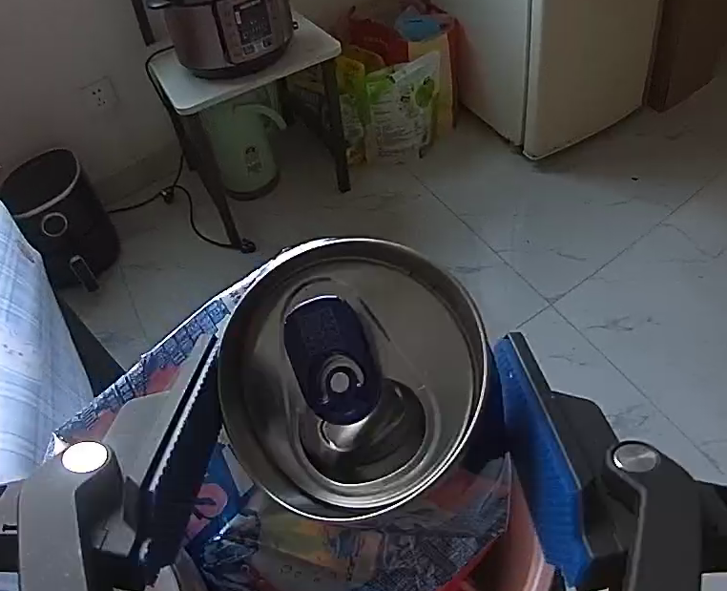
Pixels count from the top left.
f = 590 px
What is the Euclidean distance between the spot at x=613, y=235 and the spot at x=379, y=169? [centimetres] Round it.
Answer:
66 cm
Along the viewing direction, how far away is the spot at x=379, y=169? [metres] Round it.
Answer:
1.59 m
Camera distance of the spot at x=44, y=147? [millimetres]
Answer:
1394 mm
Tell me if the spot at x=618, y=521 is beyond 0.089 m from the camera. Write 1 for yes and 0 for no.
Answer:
0
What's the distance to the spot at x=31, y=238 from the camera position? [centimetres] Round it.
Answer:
128 cm
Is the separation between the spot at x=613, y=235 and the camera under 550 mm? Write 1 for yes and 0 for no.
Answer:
0
